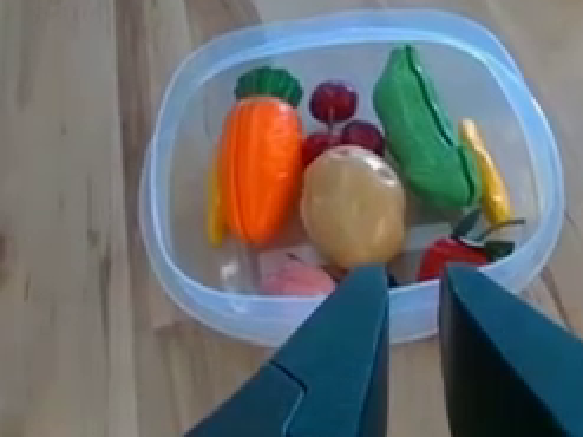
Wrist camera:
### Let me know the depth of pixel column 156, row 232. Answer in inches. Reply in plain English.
13.9 in, roughly.

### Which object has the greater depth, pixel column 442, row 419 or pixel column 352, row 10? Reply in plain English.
My answer is pixel column 352, row 10.

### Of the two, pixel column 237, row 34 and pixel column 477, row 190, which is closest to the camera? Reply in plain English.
Pixel column 477, row 190 is nearer.

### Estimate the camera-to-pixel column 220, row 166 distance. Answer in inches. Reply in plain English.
Approximately 14.2 in.

